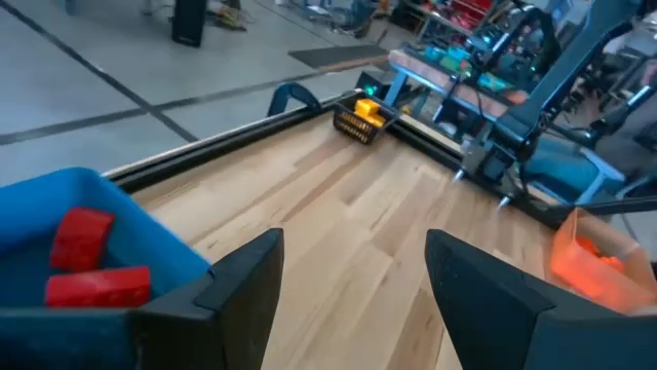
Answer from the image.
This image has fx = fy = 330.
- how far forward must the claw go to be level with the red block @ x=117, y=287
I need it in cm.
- About 10.7 cm
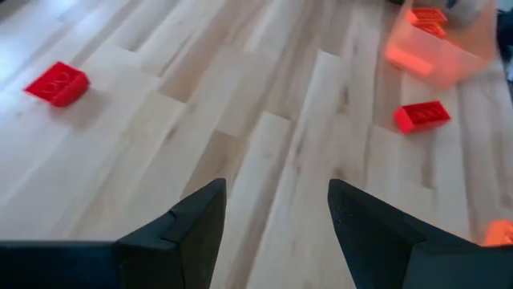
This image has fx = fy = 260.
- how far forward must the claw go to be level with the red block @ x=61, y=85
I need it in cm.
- About 17.5 cm
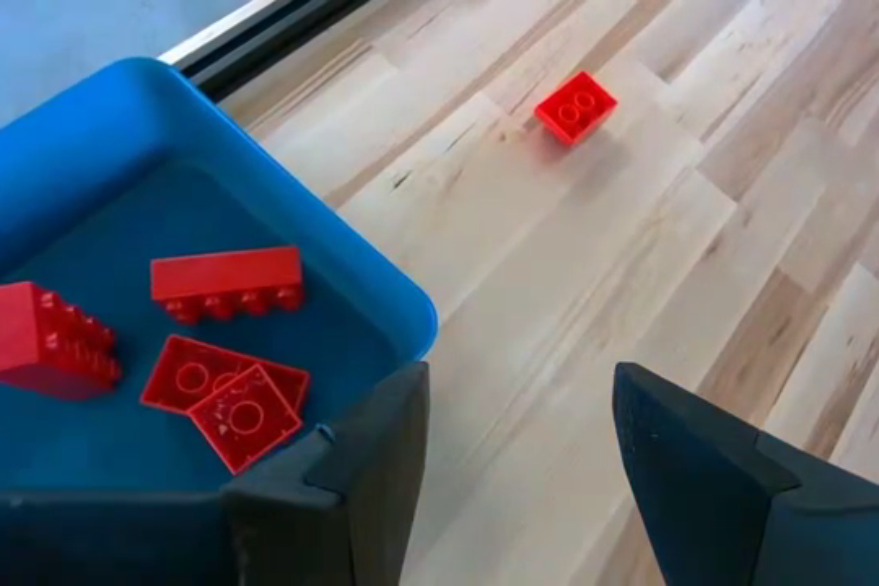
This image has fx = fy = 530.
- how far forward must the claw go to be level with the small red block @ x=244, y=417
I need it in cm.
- About 8.8 cm
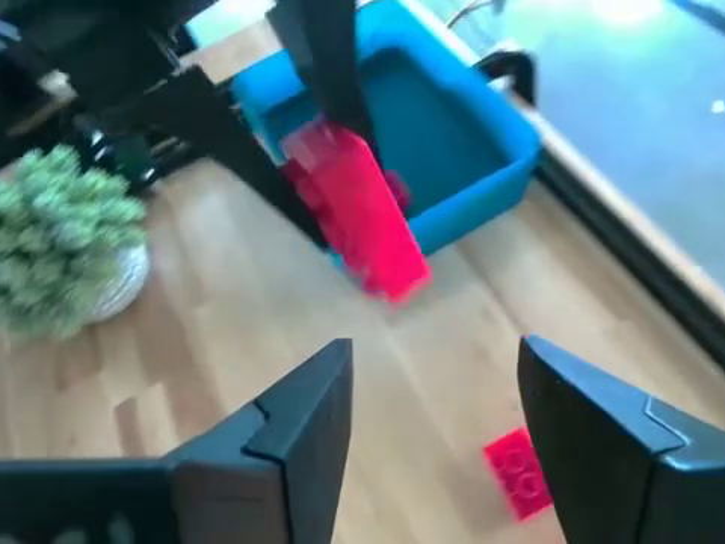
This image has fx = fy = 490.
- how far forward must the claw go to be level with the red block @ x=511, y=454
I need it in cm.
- About 15.1 cm
